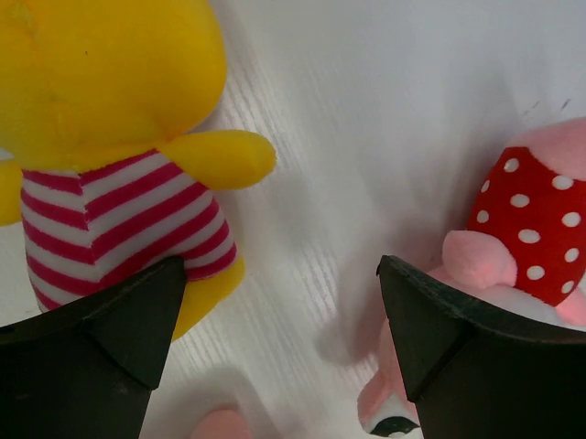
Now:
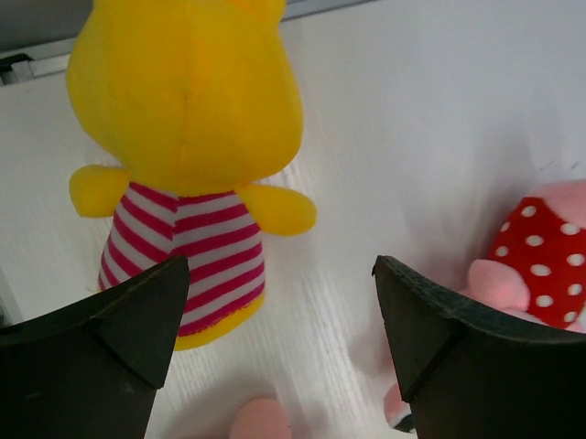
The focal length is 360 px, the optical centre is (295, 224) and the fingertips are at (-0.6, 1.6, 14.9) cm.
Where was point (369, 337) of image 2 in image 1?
[340, 326]
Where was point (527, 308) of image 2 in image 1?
[515, 283]
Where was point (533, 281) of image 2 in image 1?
[520, 250]
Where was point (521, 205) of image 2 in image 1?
[503, 158]
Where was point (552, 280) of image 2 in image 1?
[543, 247]
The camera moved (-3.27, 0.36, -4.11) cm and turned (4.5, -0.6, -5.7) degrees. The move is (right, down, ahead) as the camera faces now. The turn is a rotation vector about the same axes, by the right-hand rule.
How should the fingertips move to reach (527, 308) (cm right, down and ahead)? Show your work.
Match in image 1: (515, 283)
Lens distortion: small
With the camera's turn undone = (515, 283) rotated by (-4.5, 0.6, 5.7) degrees = (516, 335)
Disparity in y = 335 - 308 = 27 px
Pixels from centre = 335 - 224 = 111 px
Depth = (focal length * move down - pixels from centre * move ahead) / disparity = (360 * 0.36 - 111 * (-4.11)) / 27 = (129.6 - (-456.21)) / 27 = 585.81 / 27 = 21.7 cm
Right of the camera: about 14.2 cm
Down from the camera: about 5.1 cm
Offset = (right, down, depth) - fingertips = (14.2, 5.1, 21.7) - (-0.6, 1.6, 14.9) = (14.8, 3.5, 6.8) cm
Is that point where the fingertips would close? no
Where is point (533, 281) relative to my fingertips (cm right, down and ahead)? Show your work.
Match in image 1: (520, 250)
Lens distortion: small
With the camera's turn undone = (520, 250) rotated by (-4.5, 0.6, 5.7) degrees = (523, 302)
Disparity in y = 302 - 281 = 21 px
Pixels from centre = 302 - 224 = 78 px
Depth = (focal length * move down - pixels from centre * move ahead) / disparity = (360 * 0.36 - 78 * (-4.11)) / 21 = (129.6 - (-320.58)) / 21 = 450.18 / 21 = 21.4 cm
Right of the camera: about 14.3 cm
Down from the camera: about 3.4 cm
Offset = (right, down, depth) - fingertips = (14.3, 3.4, 21.4) - (-0.6, 1.6, 14.9) = (14.9, 1.8, 6.5) cm
Is that point where the fingertips would close? no
